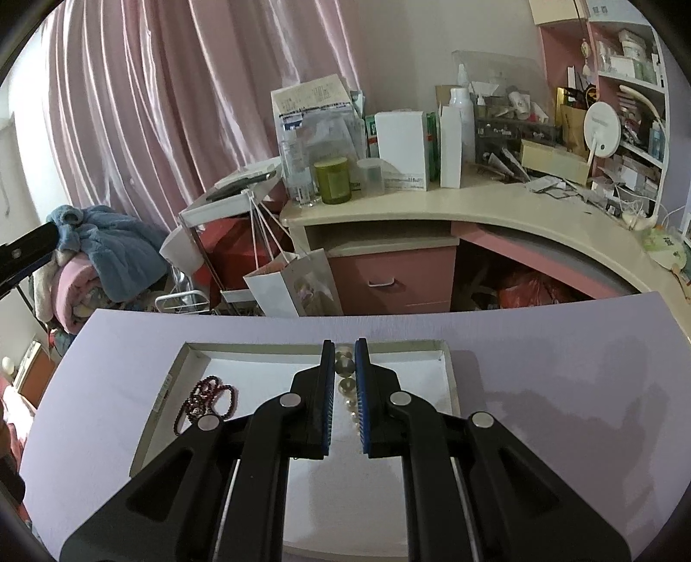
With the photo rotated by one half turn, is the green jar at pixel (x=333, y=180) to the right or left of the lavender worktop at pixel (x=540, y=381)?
Right
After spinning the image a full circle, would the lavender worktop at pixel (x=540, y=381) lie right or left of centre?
Right
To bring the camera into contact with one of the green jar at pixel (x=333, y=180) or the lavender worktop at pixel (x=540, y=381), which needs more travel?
The green jar
